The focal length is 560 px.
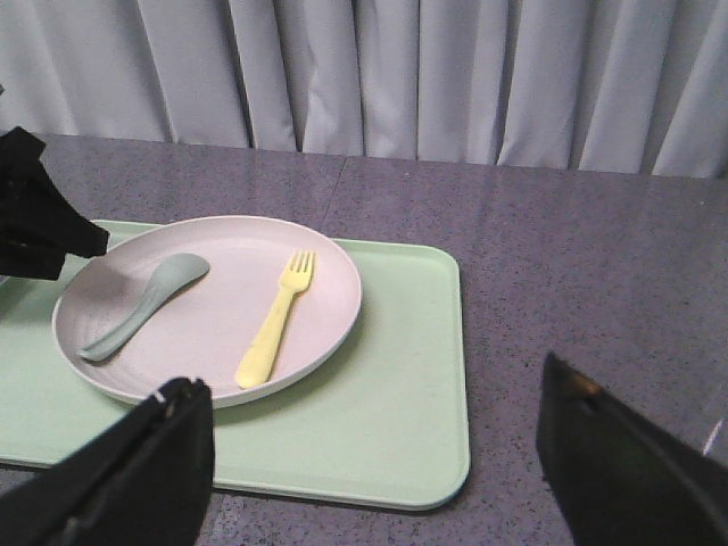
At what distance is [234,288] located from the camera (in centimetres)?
47.9

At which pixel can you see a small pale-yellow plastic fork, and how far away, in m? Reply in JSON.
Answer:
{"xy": [276, 319], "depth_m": 0.436}

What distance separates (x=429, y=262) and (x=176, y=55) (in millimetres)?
414

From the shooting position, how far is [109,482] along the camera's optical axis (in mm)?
76

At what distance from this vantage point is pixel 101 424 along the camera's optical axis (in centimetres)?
36.1

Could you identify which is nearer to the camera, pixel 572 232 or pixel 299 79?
pixel 572 232

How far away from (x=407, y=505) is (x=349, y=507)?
33mm

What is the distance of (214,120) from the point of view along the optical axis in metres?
0.732

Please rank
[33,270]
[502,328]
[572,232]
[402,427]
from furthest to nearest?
[572,232], [502,328], [33,270], [402,427]

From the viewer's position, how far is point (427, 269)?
1.680ft

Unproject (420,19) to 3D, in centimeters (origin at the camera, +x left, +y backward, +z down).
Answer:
(-6.8, -63.8, -27.2)

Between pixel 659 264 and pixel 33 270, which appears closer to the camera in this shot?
pixel 33 270

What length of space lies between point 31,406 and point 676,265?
0.546 meters

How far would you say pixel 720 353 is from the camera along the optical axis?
1.412ft

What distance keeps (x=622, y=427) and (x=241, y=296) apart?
0.407 metres

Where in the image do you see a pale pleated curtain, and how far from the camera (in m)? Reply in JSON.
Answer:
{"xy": [455, 80], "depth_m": 0.673}

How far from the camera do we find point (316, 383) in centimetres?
39.2

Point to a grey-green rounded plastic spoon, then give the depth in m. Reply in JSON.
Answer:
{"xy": [142, 304], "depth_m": 0.447}

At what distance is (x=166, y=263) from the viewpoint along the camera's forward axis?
48.0cm

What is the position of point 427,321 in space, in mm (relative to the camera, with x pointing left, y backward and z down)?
(-54, -451, 50)
